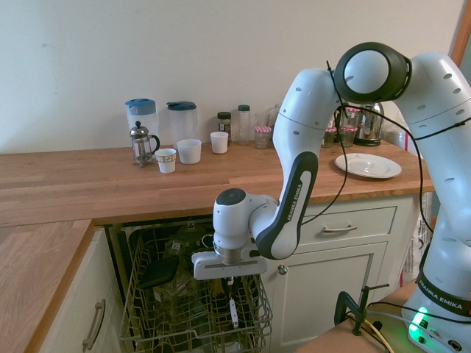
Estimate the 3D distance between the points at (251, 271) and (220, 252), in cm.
12.3
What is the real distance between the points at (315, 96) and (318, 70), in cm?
5.4
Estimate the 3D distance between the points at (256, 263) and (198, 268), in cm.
15.4
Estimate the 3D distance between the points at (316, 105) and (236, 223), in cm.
31.4
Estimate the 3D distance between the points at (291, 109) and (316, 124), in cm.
5.6
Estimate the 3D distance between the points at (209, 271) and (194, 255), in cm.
6.1
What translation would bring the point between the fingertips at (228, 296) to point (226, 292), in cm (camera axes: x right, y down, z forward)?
-0.6, -2.0, -2.4
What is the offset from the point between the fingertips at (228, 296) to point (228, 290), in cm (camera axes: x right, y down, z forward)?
0.1, -2.5, -2.6
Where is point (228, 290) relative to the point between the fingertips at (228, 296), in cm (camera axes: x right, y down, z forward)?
0.1, -2.7, -2.7
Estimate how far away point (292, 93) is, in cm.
58.5
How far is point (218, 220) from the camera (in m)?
0.69
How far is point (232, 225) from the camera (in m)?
0.69
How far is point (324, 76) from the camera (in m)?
0.56
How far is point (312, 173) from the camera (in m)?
0.60
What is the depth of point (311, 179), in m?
0.60
